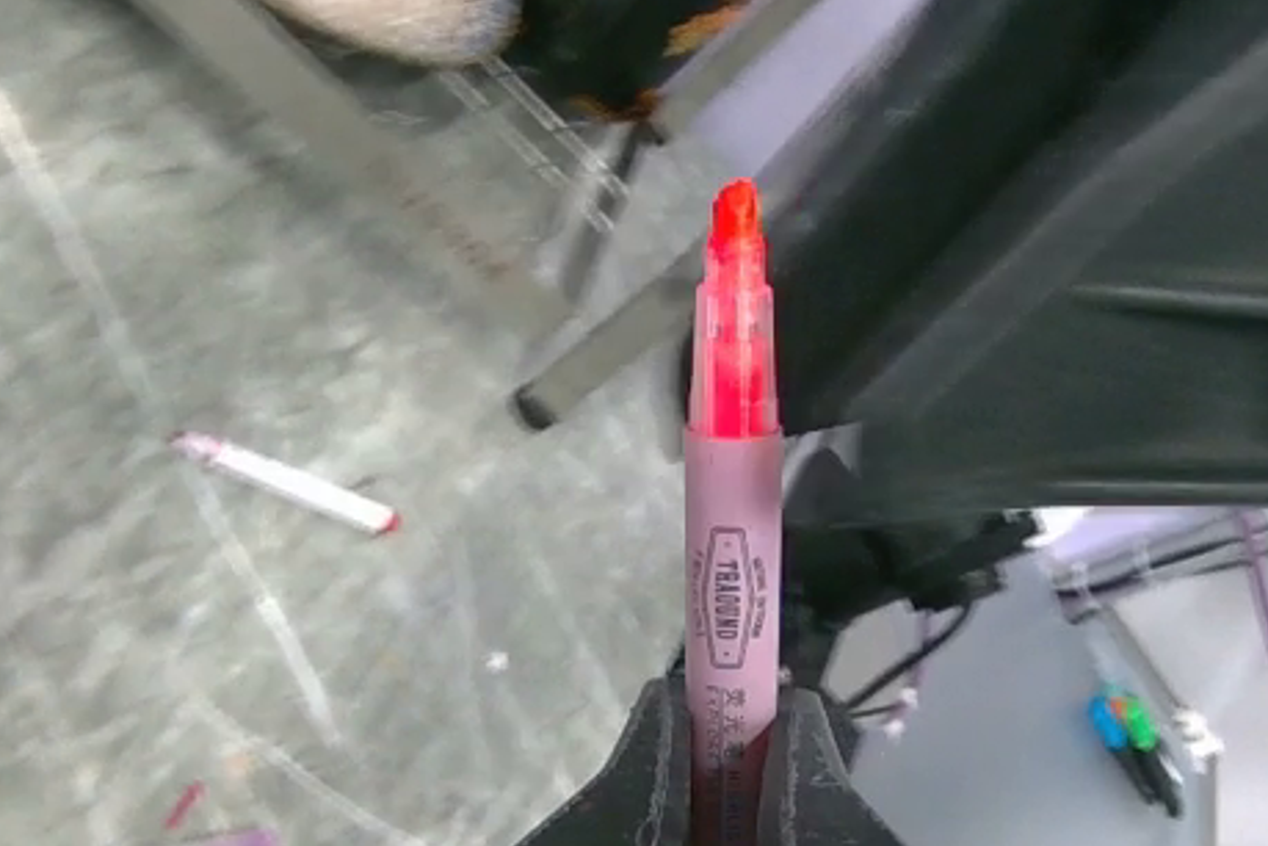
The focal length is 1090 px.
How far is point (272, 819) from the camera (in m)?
0.361
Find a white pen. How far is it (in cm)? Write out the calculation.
Location: (216, 452)
Edges: (174, 434), (395, 527)
Span in the image = √((395 - 174)² + (527 - 434)²) = 240 px
Actual span ≈ 8.5 cm
Depth = focal length · actual span / span in the image = 1090 · 8.5 / 240 = 38.6 cm
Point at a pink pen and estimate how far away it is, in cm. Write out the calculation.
Location: (730, 435)
Edges: (689, 599), (777, 599)
Span in the image = 777 - 689 = 88 px
Actual span ≈ 1.0 cm
Depth = focal length · actual span / span in the image = 1090 · 1.0 / 88 = 12.4 cm
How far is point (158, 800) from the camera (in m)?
0.337
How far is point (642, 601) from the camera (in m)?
0.533
